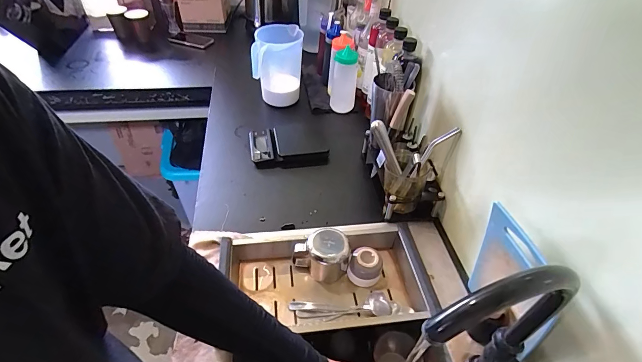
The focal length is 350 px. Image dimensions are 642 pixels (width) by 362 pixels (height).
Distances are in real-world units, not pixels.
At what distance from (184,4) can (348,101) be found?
2.513ft

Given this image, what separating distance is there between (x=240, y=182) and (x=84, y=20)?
105.1 cm

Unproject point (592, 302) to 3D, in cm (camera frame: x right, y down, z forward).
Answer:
(31.0, 13.9, 39.9)

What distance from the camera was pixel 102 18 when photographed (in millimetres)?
1312

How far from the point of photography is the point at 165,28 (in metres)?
1.375

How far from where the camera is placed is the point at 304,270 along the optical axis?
702 millimetres

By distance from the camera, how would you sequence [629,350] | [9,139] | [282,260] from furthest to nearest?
[282,260], [629,350], [9,139]

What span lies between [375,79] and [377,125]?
15.2 centimetres

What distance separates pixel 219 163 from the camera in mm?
878

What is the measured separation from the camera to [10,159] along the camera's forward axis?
0.717ft

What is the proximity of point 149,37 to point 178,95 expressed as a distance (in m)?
0.344

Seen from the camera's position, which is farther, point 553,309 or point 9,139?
point 553,309

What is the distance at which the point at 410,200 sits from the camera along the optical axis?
2.320 feet

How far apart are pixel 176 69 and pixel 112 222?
3.447ft

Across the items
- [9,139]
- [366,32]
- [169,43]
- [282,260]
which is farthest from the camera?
[169,43]

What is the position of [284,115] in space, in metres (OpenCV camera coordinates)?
(-0.108, -0.195, 1.046)

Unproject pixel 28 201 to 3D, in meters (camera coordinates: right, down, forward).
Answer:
(-0.193, 0.014, 0.230)

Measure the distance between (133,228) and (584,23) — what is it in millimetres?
1214

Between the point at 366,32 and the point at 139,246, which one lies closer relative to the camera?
the point at 139,246

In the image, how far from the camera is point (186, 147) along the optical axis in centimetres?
150.1

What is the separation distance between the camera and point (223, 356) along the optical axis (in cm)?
53.7

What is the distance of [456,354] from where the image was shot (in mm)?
555
